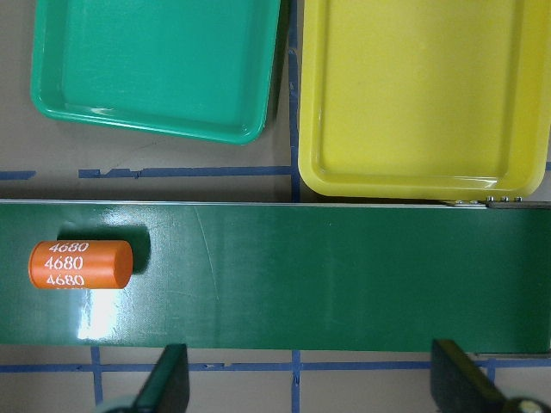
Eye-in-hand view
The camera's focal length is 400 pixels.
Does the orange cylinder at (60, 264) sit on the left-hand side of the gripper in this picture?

yes

